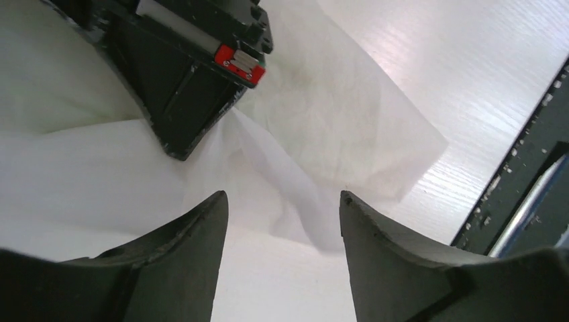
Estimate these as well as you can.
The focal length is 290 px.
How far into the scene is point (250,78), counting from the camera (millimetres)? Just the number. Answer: 116
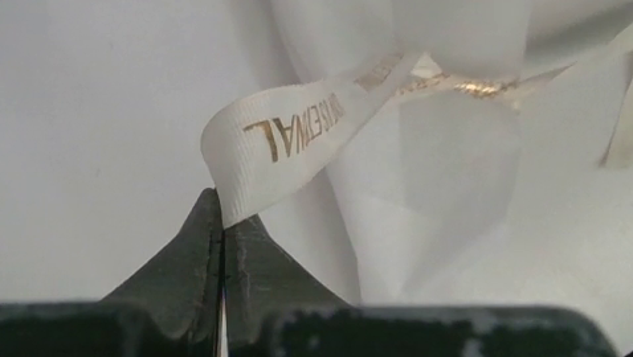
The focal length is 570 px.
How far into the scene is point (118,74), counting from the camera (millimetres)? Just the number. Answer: 488
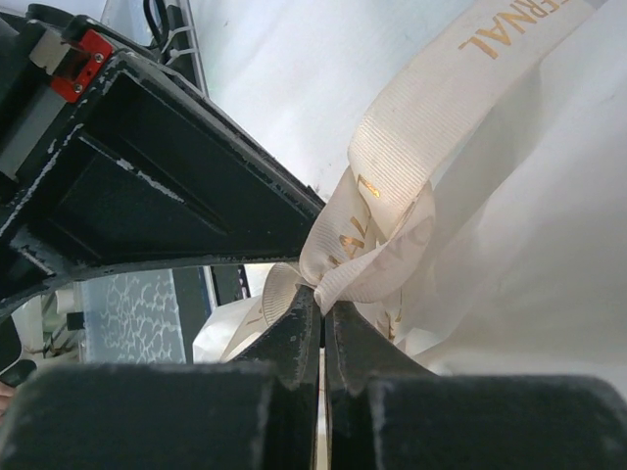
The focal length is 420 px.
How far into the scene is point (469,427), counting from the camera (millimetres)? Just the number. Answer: 30
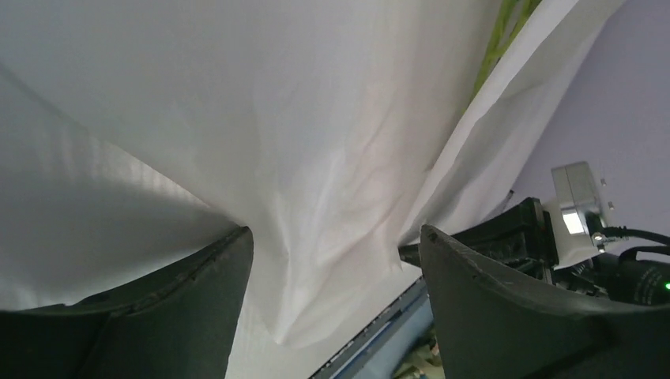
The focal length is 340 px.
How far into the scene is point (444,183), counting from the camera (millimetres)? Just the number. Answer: 333
